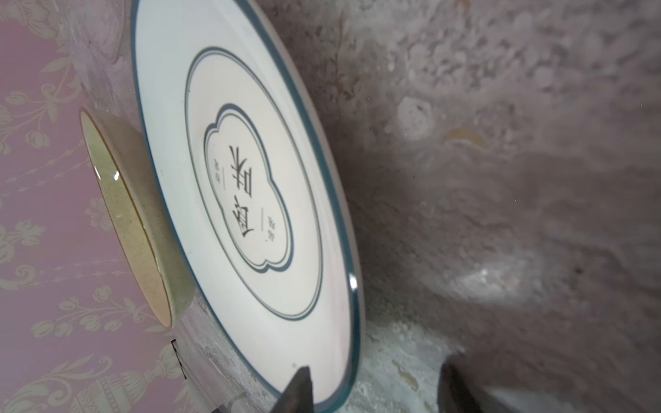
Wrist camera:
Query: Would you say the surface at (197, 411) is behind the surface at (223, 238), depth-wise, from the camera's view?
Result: yes
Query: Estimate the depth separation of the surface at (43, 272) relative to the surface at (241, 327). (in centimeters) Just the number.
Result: 33.0
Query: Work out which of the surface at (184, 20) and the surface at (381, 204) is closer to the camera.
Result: surface at (381, 204)
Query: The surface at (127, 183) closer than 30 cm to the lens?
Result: yes
